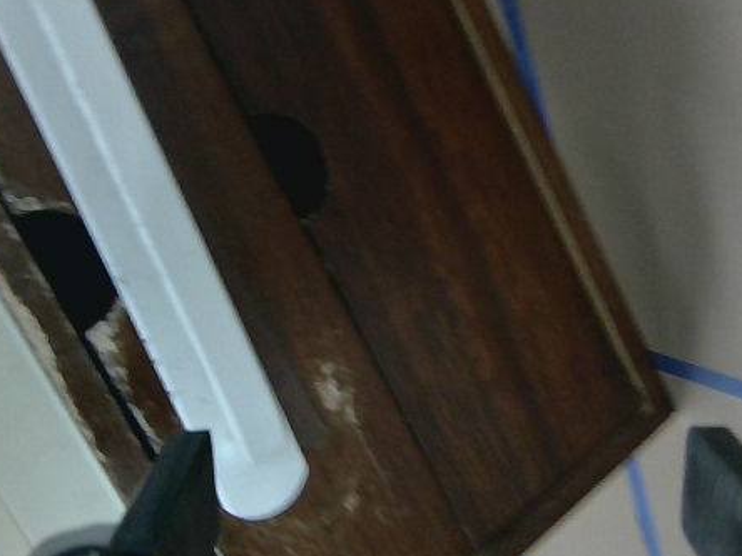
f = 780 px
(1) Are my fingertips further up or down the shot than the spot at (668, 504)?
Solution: Up.
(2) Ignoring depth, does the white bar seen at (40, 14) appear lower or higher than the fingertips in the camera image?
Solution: Higher.
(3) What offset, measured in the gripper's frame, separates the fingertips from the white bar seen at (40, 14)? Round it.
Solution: 11 cm to the left, 9 cm up, 7 cm forward.
